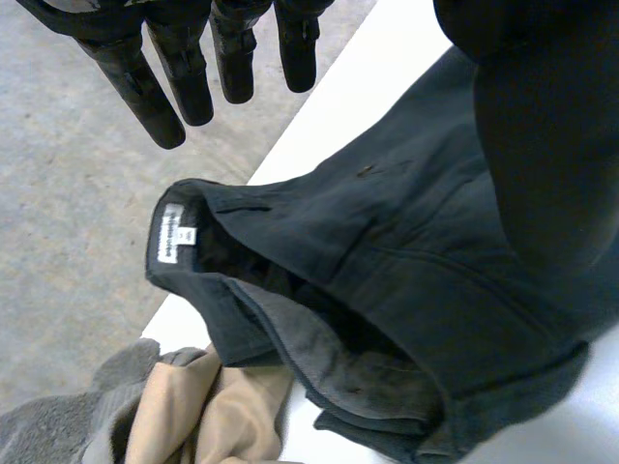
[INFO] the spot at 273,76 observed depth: 71.8 centimeters
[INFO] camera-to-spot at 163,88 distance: 62.8 centimeters
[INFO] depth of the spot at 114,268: 61.7 centimeters
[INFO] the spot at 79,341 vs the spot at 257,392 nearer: The spot at 257,392
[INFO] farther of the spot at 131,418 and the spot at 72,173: The spot at 72,173
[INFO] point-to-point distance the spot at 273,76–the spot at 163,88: 20.3 centimeters
